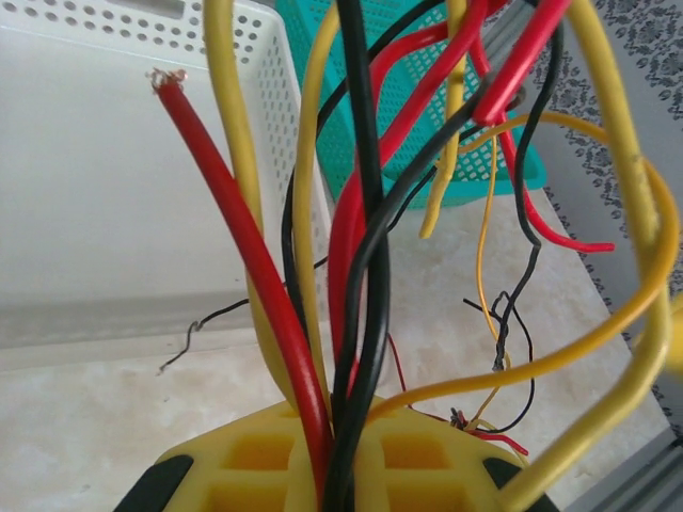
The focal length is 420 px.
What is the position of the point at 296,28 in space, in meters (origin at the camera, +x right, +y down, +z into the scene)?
(-0.039, -0.235, 0.423)

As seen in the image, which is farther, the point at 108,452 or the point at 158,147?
the point at 158,147

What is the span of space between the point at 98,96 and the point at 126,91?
2.6 centimetres

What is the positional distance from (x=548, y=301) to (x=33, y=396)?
56.0 centimetres

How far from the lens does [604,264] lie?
678mm

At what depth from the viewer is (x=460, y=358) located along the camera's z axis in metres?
0.447

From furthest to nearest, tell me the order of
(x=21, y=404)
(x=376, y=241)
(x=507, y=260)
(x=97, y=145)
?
(x=507, y=260) > (x=97, y=145) > (x=21, y=404) > (x=376, y=241)

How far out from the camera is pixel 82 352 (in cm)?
23.1

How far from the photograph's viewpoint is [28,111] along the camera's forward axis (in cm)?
34.7

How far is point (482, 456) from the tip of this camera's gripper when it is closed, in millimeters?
37

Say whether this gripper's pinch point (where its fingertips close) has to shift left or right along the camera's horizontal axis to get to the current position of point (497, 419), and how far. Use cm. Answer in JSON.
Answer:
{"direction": "right", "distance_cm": 16.9}

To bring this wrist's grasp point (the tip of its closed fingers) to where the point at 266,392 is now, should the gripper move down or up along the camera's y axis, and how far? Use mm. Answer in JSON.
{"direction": "down", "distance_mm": 74}

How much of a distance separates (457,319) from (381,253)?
0.436m

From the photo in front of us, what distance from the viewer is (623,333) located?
66.0 centimetres

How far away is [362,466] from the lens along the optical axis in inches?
2.43

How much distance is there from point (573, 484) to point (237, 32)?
1.958ft

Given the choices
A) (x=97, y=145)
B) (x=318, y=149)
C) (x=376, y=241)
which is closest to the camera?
(x=376, y=241)

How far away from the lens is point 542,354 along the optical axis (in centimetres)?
50.7

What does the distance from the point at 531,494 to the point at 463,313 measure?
0.445 m

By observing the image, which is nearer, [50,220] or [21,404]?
[21,404]

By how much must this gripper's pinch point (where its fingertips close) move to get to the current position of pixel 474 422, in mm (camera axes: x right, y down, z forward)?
(138, 127, 319)

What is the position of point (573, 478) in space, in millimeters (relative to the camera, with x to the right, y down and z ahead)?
(258, 236, 447)

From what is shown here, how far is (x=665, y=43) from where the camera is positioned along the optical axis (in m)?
0.581

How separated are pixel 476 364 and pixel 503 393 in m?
0.043

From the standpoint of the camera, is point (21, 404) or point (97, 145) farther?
point (97, 145)

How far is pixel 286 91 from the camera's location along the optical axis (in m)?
0.401

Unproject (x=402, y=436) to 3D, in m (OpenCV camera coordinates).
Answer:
(0.012, 0.030, 0.072)
